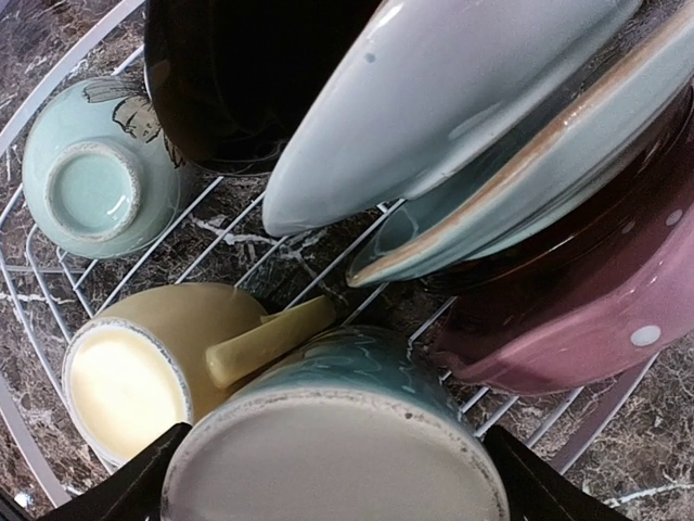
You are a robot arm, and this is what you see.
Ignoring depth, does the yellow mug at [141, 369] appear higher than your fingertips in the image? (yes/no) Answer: Yes
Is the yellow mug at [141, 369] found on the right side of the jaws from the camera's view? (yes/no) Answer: No
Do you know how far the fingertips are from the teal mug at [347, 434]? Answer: 0.037 m
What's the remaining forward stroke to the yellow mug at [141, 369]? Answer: 0.018 m
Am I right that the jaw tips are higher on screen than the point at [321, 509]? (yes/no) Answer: Yes
